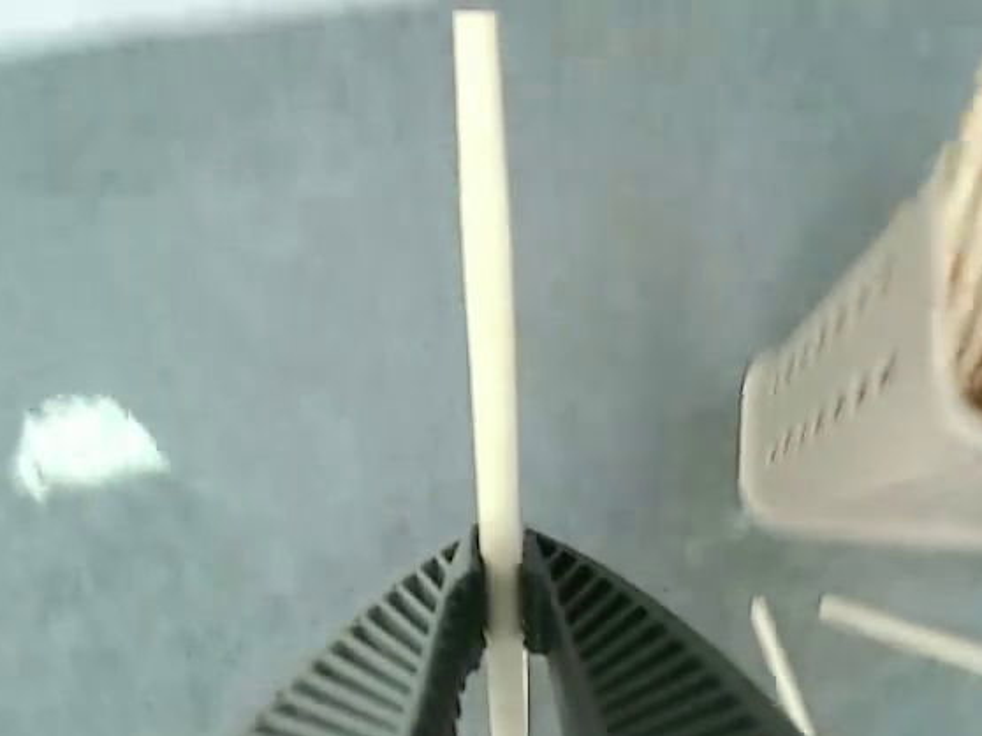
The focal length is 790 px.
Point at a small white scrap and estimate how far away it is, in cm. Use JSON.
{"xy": [80, 441], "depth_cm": 32.5}
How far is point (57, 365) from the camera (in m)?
0.332
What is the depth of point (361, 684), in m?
0.093
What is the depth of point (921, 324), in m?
0.186
